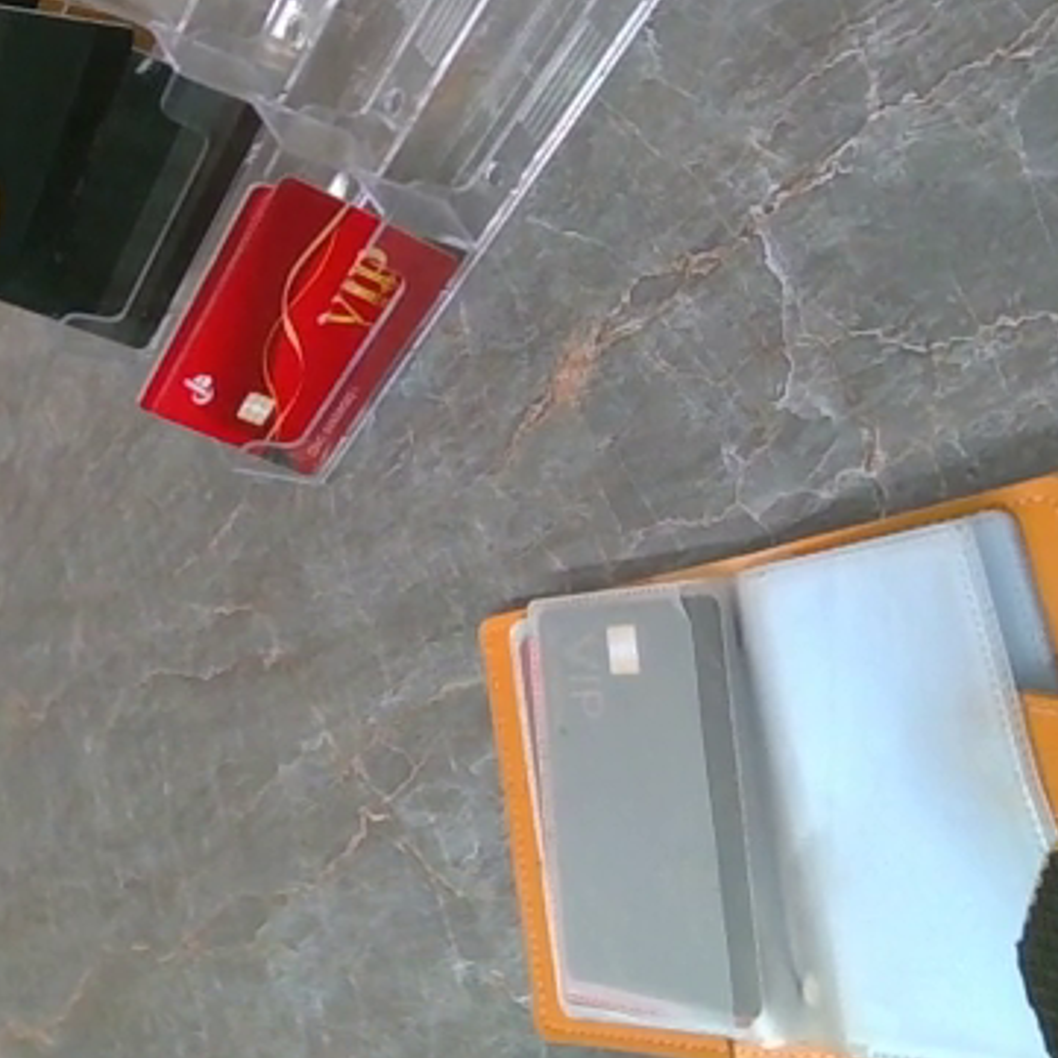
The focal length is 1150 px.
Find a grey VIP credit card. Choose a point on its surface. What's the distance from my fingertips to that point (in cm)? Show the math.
Where the fingertips would meet: at (456, 887), depth ≈ 9.3 cm
Grey VIP credit card: at (637, 766), depth ≈ 25.5 cm
Forward = object depth - fingertip depth = 25.5 - 9.3 = 16.2 cm
Right of the fingertips ≈ 4.1 cm
Down from the fingertips ≈ 3.4 cm
Distance = √(forward² + right² + down²) = √(16.2² + 4.1² + 3.4²) = 17.1 cm
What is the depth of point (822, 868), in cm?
22.2
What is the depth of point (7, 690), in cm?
56.1
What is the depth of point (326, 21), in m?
0.300
